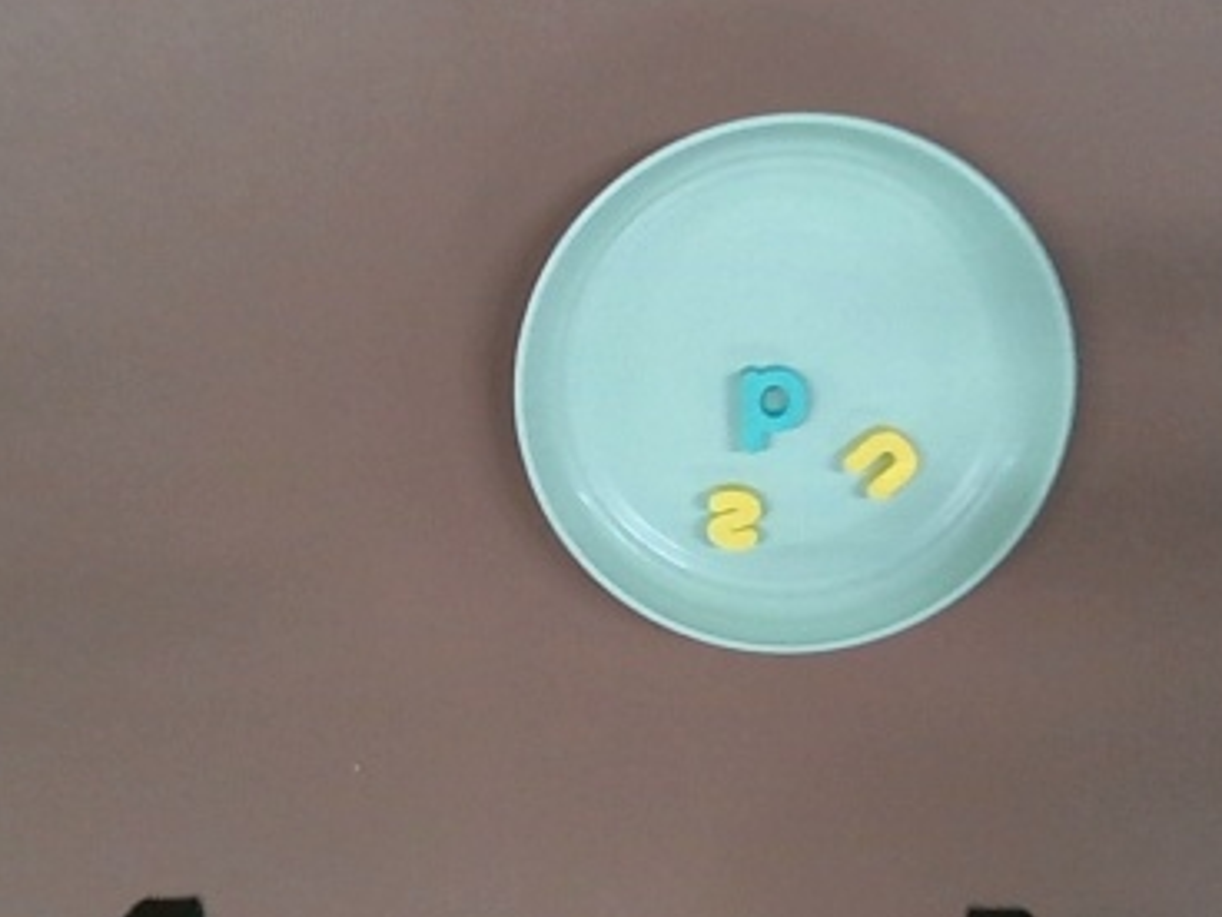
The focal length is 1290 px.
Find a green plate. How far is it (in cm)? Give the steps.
Location: (795, 287)
Opposite edges: (516, 382), (1074, 382)
Size in pixels = 1074 − 516 = 558 px
Physical size ≈ 19.8 cm
Depth = focal length × physical size / size in pixels = 1290 × 19.8 / 558 = 45.8 cm
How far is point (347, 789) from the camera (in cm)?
53.6
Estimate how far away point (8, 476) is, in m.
0.490
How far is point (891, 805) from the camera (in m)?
0.539
